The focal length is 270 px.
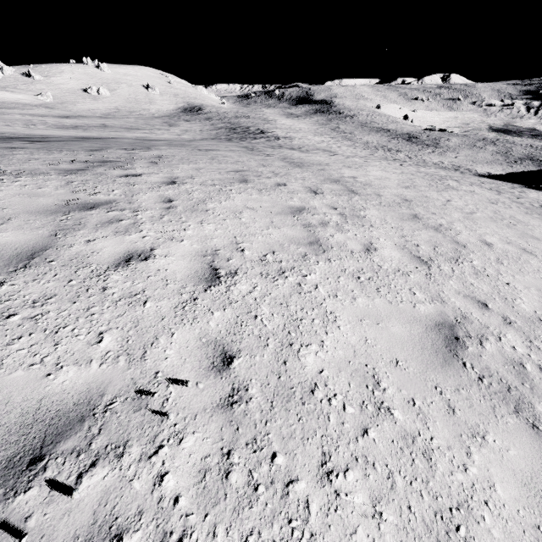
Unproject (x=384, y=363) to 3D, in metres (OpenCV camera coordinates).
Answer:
(1.18, 0.97, 2.84)

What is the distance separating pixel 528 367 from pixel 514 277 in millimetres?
3140

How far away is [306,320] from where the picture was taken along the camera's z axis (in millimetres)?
3191

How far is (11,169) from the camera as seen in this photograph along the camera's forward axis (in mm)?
5770

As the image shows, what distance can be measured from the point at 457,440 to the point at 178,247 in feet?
12.7

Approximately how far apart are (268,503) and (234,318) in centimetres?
166

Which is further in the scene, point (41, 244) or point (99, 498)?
point (41, 244)

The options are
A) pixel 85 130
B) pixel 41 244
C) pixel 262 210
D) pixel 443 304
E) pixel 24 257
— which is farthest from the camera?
pixel 85 130

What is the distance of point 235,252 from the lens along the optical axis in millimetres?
4227

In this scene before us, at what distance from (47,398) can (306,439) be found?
1921mm

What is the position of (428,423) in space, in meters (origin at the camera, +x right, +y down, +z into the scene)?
(1.37, 1.32, 2.35)

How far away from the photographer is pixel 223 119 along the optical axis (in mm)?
75625

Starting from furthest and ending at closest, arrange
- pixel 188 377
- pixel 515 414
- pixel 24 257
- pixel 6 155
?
pixel 6 155 > pixel 24 257 > pixel 515 414 > pixel 188 377

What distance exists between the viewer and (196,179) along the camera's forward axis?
7398mm

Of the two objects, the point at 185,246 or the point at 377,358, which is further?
the point at 185,246

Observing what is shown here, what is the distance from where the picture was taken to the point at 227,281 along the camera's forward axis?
140 inches

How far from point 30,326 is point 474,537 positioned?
147 inches

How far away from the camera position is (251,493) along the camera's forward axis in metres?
1.71

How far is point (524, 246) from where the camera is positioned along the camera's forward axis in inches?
297

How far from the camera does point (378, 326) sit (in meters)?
3.34

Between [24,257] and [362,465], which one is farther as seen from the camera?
[24,257]

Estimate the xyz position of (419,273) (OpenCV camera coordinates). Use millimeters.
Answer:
(2674, 53, 4875)

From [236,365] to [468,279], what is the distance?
475 cm
